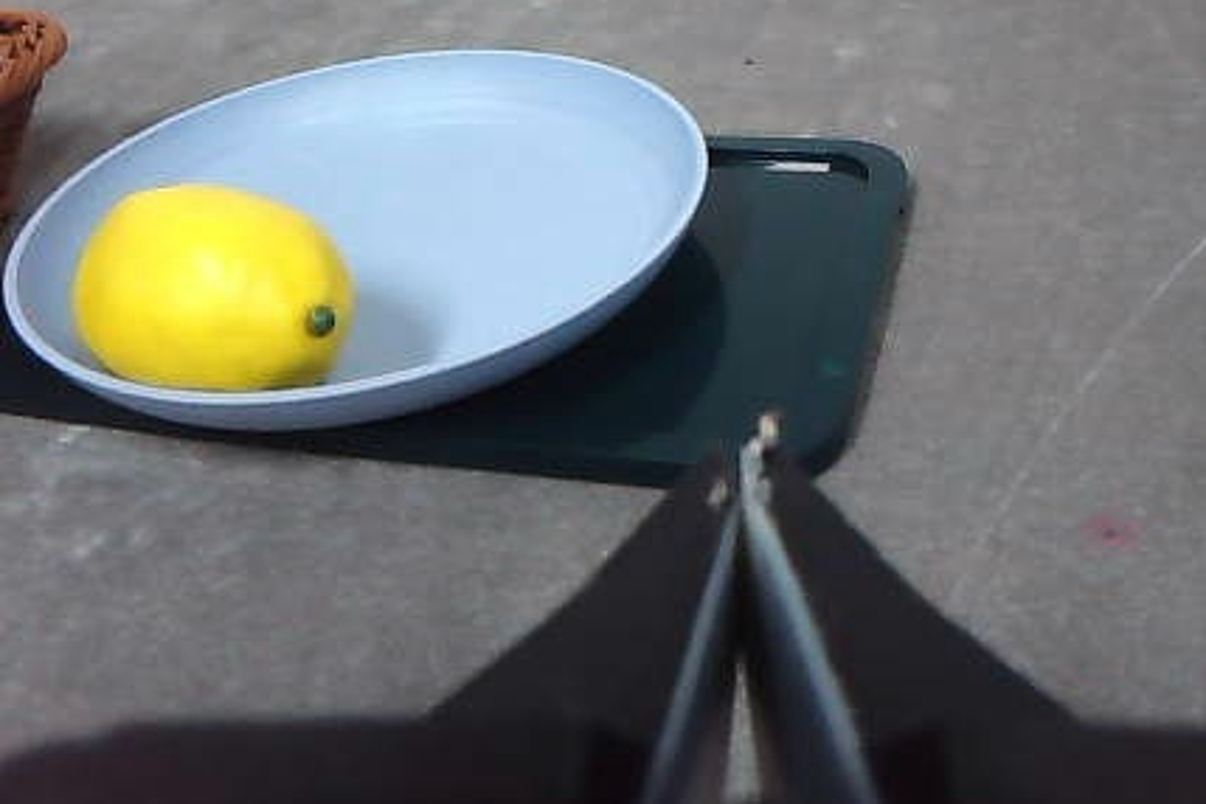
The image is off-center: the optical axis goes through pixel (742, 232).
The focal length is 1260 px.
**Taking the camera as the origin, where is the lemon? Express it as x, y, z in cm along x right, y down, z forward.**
(-12.6, 1.4, 30.1)

